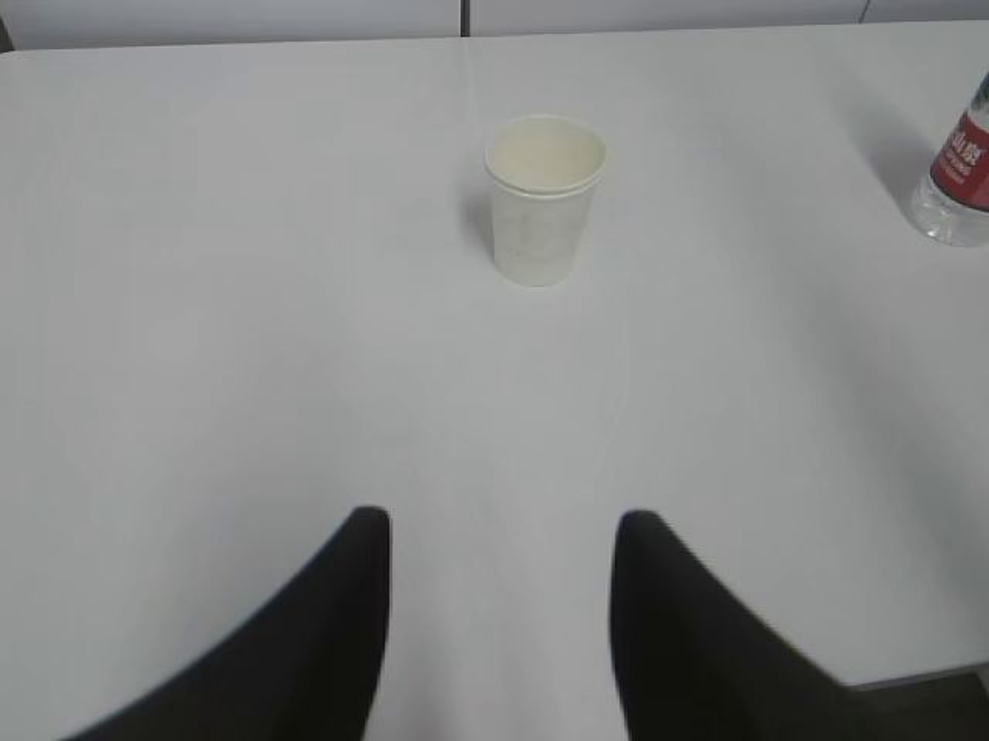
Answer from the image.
Input: For a 3 inches opening, is the cup located at 544,161 narrow enough? Reply YES or NO.
Output: YES.
Input: What's the distance from my viewpoint to the cup located at 544,161?
Output: 18.5 inches.
Input: How far is the bottle located at 949,204 from me, looking through this camera?
Output: 20.0 inches.
Input: Before I go further, how long is the cup located at 544,161?
Output: 4.0 inches.
